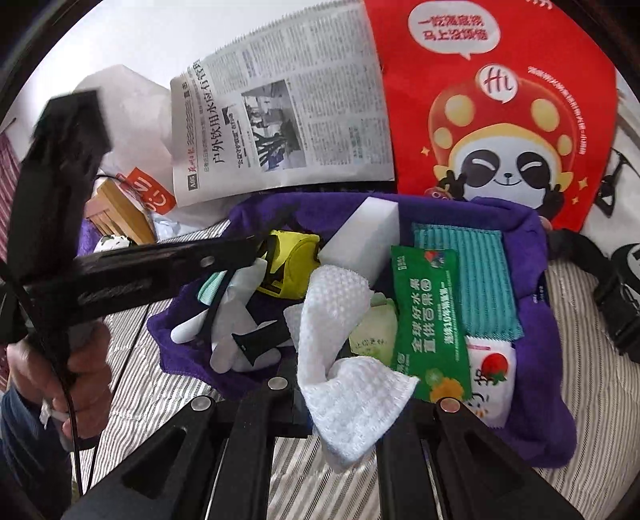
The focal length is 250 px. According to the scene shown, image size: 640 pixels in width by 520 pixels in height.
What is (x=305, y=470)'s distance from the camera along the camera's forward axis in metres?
0.133

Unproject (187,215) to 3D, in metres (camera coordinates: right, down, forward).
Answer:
(-0.210, -0.086, 0.328)

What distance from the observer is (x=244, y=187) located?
0.278 m

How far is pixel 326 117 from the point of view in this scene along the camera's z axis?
0.207m

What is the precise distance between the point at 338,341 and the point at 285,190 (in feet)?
0.772

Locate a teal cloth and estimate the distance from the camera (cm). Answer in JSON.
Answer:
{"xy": [480, 280], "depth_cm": 16.6}

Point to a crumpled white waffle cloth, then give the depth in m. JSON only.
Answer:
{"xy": [332, 320], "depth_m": 0.102}

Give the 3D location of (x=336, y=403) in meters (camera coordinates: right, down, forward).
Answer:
(0.003, 0.039, 0.065)

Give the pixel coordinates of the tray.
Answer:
(532, 360)

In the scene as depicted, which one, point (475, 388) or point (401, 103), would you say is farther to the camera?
point (401, 103)

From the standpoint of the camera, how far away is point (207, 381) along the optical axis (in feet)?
0.619

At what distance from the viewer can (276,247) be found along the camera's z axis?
24.9 cm

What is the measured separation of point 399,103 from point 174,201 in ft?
1.016

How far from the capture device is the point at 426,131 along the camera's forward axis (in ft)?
0.592

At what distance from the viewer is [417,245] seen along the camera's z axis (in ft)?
0.677

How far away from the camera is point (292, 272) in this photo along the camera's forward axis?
0.204 m

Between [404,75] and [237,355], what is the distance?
0.259 metres

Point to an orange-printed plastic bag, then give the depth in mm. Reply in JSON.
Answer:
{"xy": [152, 192], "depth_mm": 270}

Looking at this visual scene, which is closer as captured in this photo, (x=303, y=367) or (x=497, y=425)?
(x=303, y=367)

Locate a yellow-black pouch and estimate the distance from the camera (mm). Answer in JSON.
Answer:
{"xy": [292, 260], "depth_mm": 206}

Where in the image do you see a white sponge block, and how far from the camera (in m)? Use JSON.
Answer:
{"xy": [360, 240], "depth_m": 0.178}

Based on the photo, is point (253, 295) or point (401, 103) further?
point (253, 295)

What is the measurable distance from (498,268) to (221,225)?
36.2 centimetres
